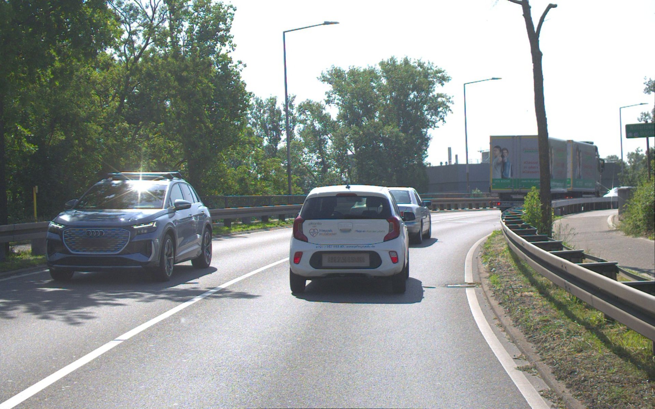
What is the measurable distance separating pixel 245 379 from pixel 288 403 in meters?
0.93

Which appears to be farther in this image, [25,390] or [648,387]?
[25,390]

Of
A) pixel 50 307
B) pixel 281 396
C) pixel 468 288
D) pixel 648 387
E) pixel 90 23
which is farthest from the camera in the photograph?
pixel 90 23

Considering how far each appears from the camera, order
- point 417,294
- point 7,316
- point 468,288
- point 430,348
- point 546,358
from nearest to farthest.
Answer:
point 546,358 → point 430,348 → point 7,316 → point 417,294 → point 468,288

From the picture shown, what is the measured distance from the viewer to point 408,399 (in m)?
8.33

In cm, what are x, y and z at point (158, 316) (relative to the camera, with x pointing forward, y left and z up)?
(1328, 190, -131)

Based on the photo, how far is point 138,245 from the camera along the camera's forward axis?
706 inches

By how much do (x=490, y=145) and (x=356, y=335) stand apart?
42652 mm

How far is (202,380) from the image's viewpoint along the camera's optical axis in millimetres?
8993

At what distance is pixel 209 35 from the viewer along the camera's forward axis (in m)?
45.0

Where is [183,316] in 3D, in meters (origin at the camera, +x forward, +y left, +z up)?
(13.30, 1.62, -1.31)

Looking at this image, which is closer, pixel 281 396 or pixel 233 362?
pixel 281 396

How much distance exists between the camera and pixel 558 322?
11377 millimetres

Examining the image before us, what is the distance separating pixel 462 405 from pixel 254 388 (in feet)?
5.30

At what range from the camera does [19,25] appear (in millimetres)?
21926

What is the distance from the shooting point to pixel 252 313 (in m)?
13.7

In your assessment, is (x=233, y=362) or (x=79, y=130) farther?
(x=79, y=130)

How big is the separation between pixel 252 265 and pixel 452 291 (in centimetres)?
564

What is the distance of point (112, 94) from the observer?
40.8m

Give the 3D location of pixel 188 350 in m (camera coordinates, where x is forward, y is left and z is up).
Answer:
(10.60, 1.24, -1.35)

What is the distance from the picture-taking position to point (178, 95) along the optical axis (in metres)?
37.3

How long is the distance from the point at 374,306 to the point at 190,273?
210 inches

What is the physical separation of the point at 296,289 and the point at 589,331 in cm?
574
